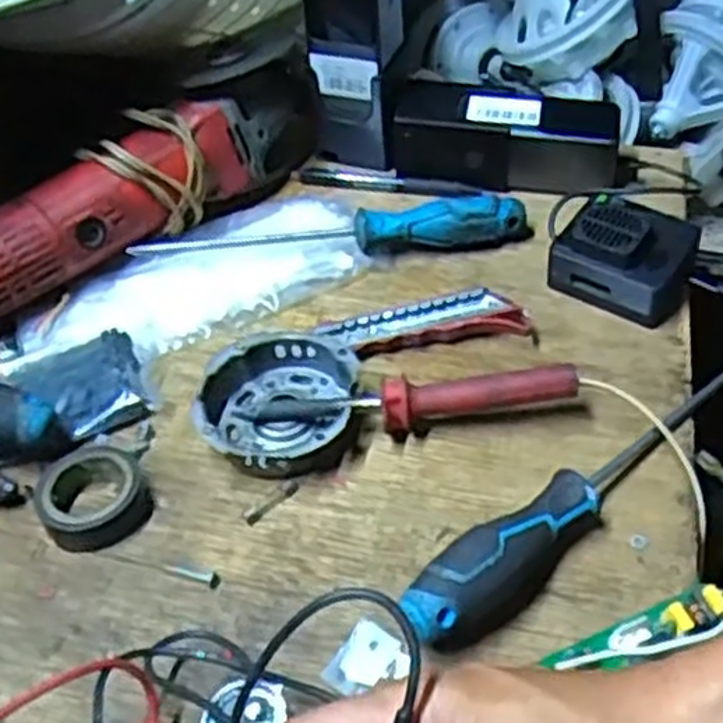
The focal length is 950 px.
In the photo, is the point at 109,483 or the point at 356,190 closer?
the point at 109,483

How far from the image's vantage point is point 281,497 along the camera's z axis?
20.25 inches

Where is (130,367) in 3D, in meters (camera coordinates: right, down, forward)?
(-0.129, 0.002, 0.570)

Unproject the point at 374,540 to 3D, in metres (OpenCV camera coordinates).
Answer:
(0.008, 0.088, 0.493)

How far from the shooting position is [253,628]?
470 mm

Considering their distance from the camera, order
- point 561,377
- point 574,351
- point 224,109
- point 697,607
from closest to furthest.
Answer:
point 697,607 < point 561,377 < point 574,351 < point 224,109

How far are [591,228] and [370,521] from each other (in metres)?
0.22

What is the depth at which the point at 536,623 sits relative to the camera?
0.46 meters

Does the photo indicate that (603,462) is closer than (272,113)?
Yes

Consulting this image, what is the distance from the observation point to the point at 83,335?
602 millimetres

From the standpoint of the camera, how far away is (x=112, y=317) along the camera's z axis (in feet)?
1.99

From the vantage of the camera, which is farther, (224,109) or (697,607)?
(224,109)

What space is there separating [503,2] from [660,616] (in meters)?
0.64

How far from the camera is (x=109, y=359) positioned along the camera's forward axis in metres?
0.57

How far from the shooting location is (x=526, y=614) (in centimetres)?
46.1

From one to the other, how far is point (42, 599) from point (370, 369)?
20.2cm

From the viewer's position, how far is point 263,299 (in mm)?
609

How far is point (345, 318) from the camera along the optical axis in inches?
23.49

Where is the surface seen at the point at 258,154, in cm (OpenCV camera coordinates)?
(-7.0, -14.3, 65.7)

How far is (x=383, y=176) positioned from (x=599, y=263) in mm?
186

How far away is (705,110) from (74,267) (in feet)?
1.83

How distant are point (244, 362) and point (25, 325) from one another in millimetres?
144

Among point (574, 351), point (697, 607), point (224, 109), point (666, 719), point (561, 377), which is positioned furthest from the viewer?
point (224, 109)
